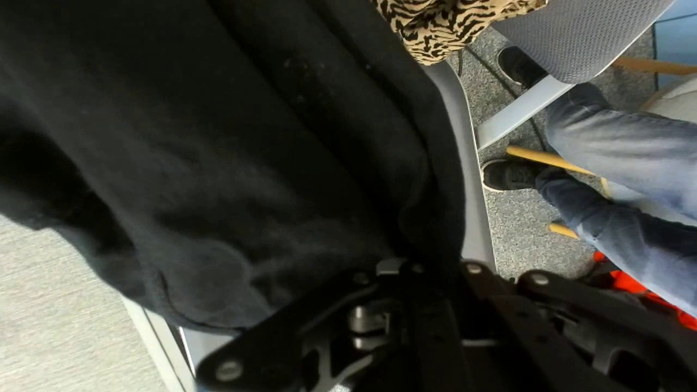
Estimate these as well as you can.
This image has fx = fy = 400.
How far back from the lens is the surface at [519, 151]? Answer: About 139 cm.
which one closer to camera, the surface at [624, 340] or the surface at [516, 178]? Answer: Looks like the surface at [624, 340].
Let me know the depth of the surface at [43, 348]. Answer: It's 122 cm away.
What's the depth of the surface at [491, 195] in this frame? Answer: Somewhere near 152 cm.
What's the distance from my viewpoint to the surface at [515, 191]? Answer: I'd say 153 cm.
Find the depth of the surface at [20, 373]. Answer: The surface at [20, 373] sits about 123 cm away.
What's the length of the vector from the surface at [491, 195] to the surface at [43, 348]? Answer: 158 cm
